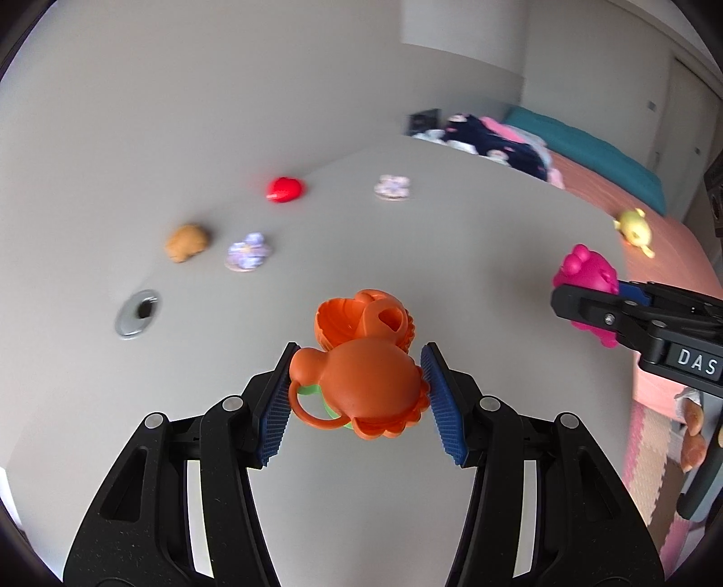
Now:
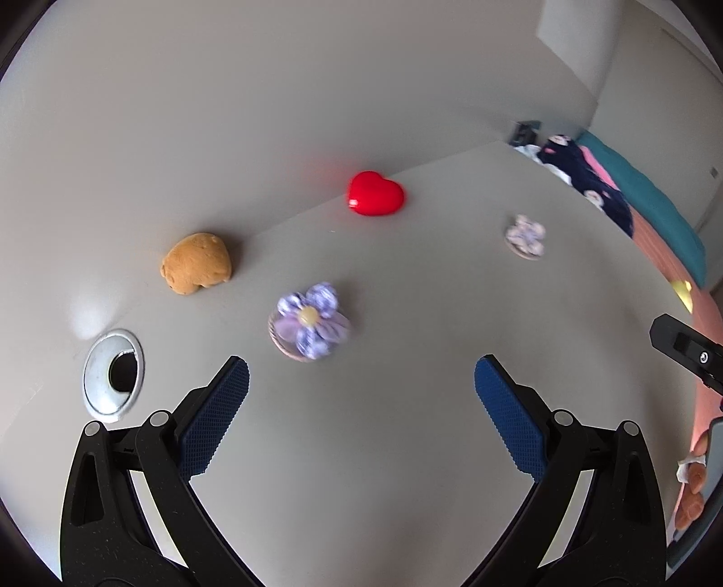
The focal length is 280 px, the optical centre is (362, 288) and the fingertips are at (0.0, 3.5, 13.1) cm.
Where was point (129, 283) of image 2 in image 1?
[148, 258]
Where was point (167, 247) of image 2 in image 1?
[169, 235]
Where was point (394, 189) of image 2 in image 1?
[293, 183]
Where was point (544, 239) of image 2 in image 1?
[411, 186]
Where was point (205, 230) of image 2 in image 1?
[190, 224]
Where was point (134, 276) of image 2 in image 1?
[152, 254]
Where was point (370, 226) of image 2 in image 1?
[282, 208]
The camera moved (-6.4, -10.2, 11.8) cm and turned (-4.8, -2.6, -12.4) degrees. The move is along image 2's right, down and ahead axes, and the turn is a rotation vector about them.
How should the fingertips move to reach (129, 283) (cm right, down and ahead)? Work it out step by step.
Match in image 1: (148, 258)
Lens distortion: too large to triangulate
Estimated depth ~ 13.6 cm
Right of the camera ~ -15.3 cm
Down from the camera ~ -0.4 cm
From the fingertips = (right, down, depth) - fingertips = (-15.3, -0.4, 13.6) - (0.0, 3.5, 13.1) = (-15.3, -3.9, 0.5) cm
Between the fingers? no
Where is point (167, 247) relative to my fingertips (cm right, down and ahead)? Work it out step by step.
Match in image 1: (169, 235)
Lens distortion: too large to triangulate
Estimated depth ~ 14.6 cm
Right of the camera ~ -12.5 cm
Down from the camera ~ -2.6 cm
From the fingertips = (right, down, depth) - fingertips = (-12.5, -2.6, 14.6) - (0.0, 3.5, 13.1) = (-12.5, -6.1, 1.5) cm
Between the fingers? no
